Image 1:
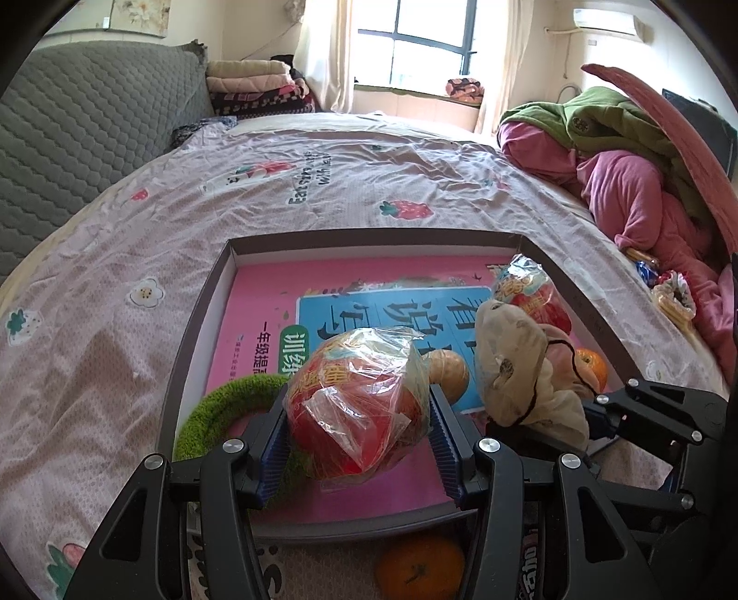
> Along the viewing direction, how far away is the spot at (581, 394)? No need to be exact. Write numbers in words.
Eleven centimetres.
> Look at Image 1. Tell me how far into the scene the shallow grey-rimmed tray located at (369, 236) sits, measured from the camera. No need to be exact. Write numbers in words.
Twenty-five centimetres.
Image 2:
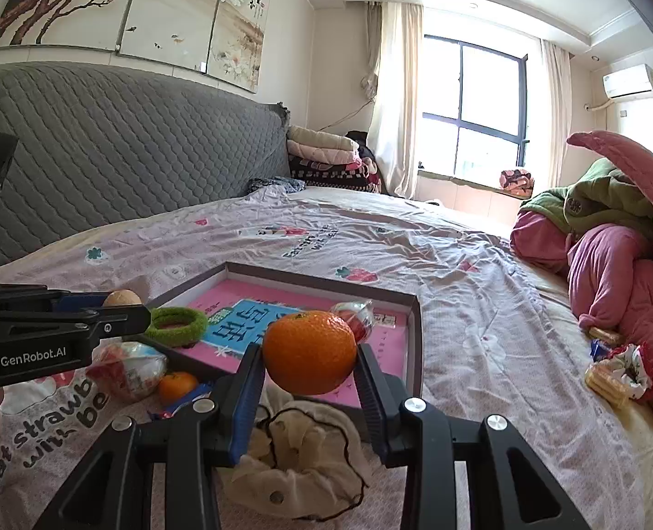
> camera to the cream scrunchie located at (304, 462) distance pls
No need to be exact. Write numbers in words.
Fourteen centimetres.
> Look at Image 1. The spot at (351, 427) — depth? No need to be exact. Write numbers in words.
Eight centimetres.
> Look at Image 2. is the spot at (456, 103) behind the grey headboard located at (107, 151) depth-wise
Yes.
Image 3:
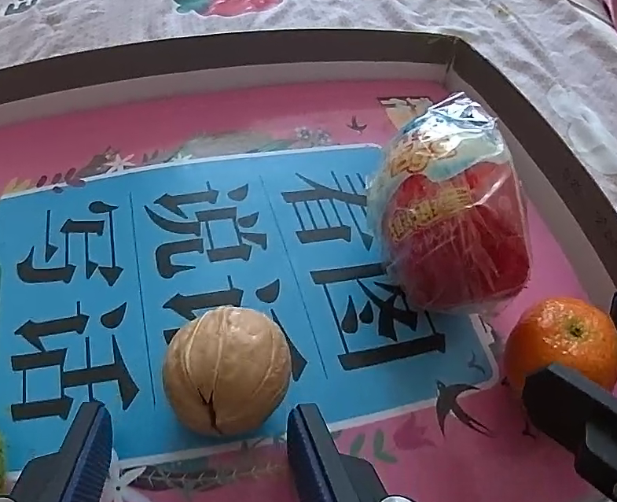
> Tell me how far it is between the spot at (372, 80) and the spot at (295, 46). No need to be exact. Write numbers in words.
Five centimetres.
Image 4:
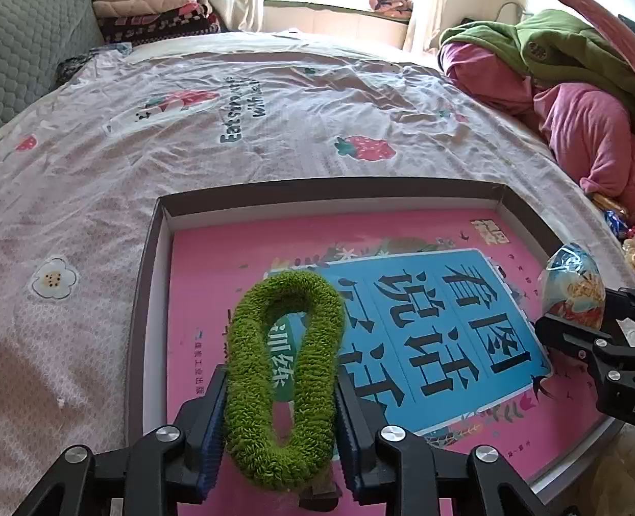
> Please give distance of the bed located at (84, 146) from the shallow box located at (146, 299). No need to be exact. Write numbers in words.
Twenty-seven centimetres.
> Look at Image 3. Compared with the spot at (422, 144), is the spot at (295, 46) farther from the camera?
Yes.
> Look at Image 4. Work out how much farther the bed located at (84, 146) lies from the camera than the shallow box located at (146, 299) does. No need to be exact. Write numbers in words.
Fourteen centimetres.
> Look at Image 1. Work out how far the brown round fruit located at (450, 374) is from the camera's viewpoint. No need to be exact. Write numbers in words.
Fourteen centimetres.
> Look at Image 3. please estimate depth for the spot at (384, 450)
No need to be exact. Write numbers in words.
Thirteen centimetres.
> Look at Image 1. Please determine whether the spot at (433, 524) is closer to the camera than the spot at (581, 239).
Yes.
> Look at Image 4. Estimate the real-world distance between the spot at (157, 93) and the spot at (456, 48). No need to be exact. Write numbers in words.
Eighty-five centimetres.
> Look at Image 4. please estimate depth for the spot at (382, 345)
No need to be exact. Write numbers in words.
Sixteen centimetres.
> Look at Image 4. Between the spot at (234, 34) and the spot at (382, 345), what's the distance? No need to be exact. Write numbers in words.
One hundred fifty-two centimetres.
